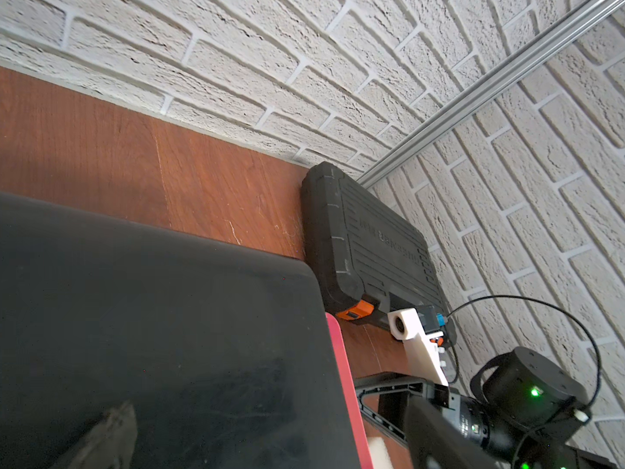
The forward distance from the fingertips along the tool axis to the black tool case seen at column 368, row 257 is 14.4 inches.
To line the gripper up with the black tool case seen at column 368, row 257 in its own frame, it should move 6.3 inches to the right and 6.1 inches down.
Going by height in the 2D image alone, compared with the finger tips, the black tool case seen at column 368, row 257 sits higher.
